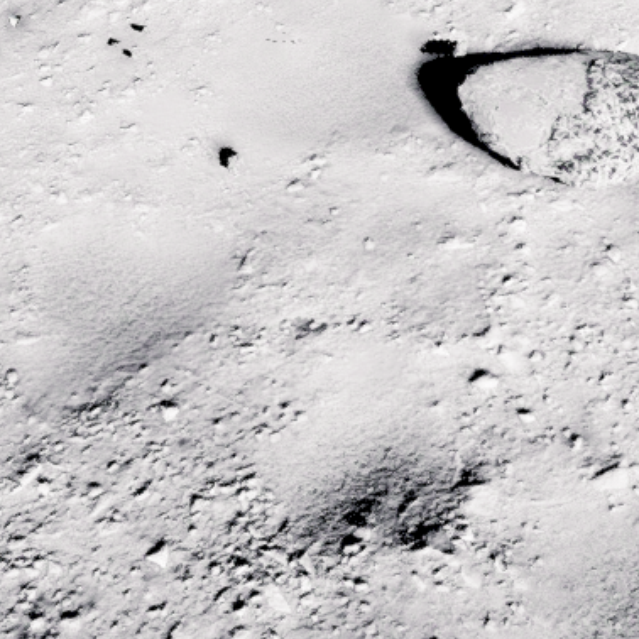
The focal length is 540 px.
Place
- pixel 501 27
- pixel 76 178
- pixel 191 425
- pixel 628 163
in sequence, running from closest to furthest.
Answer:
1. pixel 191 425
2. pixel 628 163
3. pixel 76 178
4. pixel 501 27

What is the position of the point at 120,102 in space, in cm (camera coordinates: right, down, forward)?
(-109, -116, 310)

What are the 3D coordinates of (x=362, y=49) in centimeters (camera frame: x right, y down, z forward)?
(23, -145, 317)

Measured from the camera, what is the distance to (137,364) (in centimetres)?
213

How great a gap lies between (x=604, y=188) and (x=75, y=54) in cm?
298

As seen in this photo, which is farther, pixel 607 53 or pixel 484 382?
pixel 607 53

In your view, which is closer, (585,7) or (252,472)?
(252,472)

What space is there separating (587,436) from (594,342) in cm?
42

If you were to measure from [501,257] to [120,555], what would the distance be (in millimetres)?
1924

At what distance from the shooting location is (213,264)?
95.3 inches

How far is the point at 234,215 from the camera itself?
2.59 m

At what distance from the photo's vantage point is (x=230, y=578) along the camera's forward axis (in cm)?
165

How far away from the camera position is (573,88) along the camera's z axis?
2.61 m

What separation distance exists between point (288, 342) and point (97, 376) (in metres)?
0.76

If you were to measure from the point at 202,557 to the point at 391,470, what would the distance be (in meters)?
0.71

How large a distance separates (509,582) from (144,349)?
158cm

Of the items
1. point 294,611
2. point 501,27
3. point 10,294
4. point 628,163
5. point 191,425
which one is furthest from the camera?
point 501,27

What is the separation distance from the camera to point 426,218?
2.56 m

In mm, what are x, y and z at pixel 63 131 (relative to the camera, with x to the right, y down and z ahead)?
(-1351, -970, 2968)

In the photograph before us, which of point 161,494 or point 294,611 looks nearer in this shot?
point 294,611

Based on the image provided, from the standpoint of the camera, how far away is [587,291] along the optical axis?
90.9 inches

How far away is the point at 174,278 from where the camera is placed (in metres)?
2.38

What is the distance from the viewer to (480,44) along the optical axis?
10.2 ft
